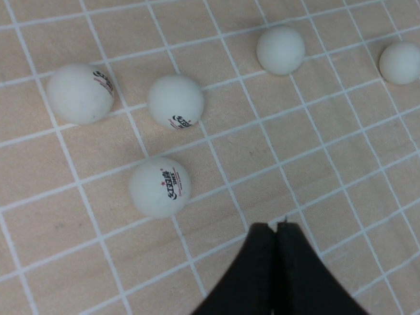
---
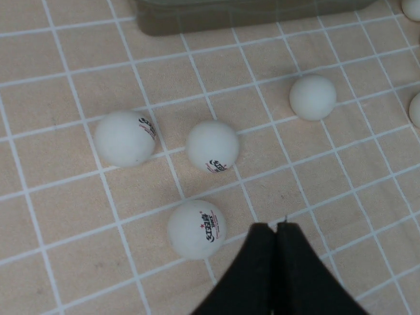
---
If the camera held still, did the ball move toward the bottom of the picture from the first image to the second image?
yes
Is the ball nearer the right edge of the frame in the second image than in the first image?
no
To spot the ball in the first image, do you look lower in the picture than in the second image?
no
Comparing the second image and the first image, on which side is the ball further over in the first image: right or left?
right
